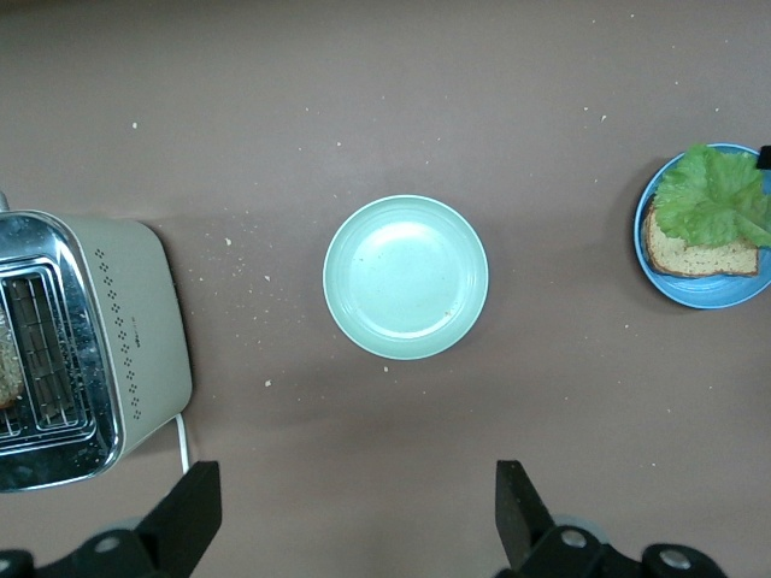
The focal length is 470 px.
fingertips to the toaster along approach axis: 244 millimeters.
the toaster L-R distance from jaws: Left by 251 millimeters.
